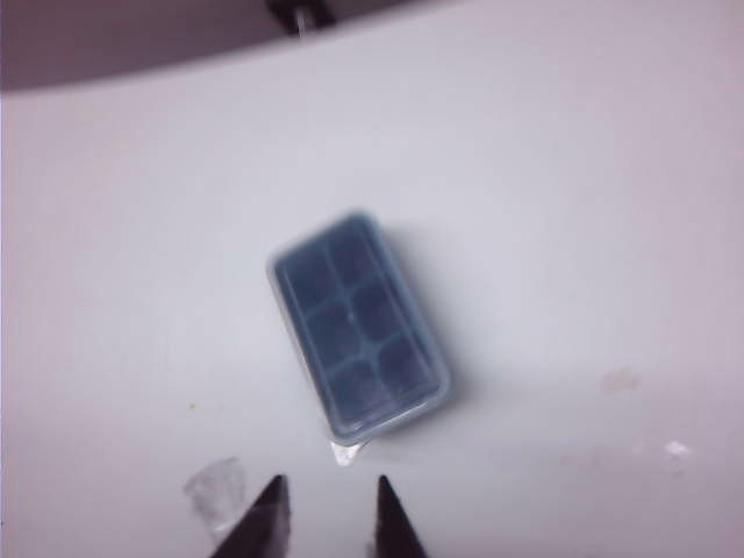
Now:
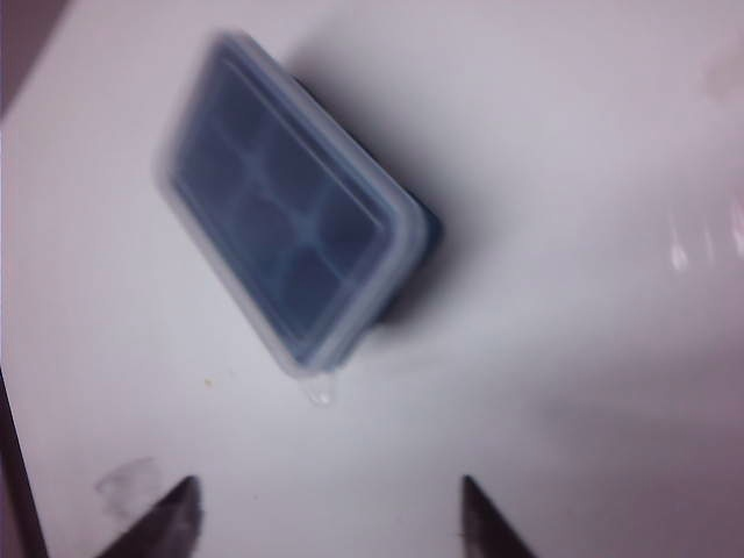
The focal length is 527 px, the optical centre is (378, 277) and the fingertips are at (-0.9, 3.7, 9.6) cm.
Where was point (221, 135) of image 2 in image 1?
[326, 260]
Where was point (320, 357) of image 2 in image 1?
[354, 437]
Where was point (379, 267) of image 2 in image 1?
[421, 403]
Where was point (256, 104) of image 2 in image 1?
[367, 261]
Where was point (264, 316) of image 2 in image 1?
[316, 393]
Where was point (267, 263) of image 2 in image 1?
[330, 357]
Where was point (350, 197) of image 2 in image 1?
[414, 350]
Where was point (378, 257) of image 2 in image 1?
[421, 396]
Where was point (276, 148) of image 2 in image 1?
[369, 293]
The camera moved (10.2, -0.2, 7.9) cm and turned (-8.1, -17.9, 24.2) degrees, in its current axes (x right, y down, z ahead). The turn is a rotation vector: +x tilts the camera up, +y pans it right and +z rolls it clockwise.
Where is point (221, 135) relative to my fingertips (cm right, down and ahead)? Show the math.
Same point in image 1: (326, 260)
Lens distortion: small
Without the rotation = (326, 260) rotated by (8.1, 17.9, -24.2) degrees = (470, 174)
Parallax in x = 470 - 221 = 249 px
Pixels from centre = 470 - 378 = 92 px
Depth = (focal length × move right - pixels from centre × move ahead) / parallax = (527 × 10.2 - 92 × 7.9) / 249 = (5375.4 - 726.8) / 249 = 4648.6 / 249 = 18.7 cm
Right of the camera = (x - centre x) × depth / focal length = (221 - 378) × 18.7 / 527 = -5.6 cm
Down from the camera = (y - centre y) × depth / focal length = (135 - 277) × 18.7 / 527 = -5.0 cm
From the fingertips = (right, down, depth) - fingertips = (-5.6, -5.0, 18.7) - (-0.9, 3.7, 9.6) = (-4.7, -8.7, 9.1) cm
Between the fingers? no
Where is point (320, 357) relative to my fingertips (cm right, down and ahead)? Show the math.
Same point in image 1: (354, 437)
Lens distortion: small
Without the rotation = (354, 437) rotated by (8.1, 17.9, -24.2) degrees = (570, 327)
Parallax in x = 570 - 320 = 250 px
Pixels from centre = 570 - 378 = 192 px
Depth = (focal length × move right - pixels from centre × move ahead) / parallax = (527 × 10.2 - 192 × 7.9) / 250 = (5375.4 - 1516.8) / 250 = 3858.6 / 250 = 15.4 cm
Right of the camera = (x - centre x) × depth / focal length = (320 - 378) × 15.4 / 527 = -1.7 cm
Down from the camera = (y - centre y) × depth / focal length = (357 - 277) × 15.4 / 527 = 2.3 cm
From the fingertips = (right, down, depth) - fingertips = (-1.7, 2.3, 15.4) - (-0.9, 3.7, 9.6) = (-0.8, -1.4, 5.8) cm
Between the fingers? no
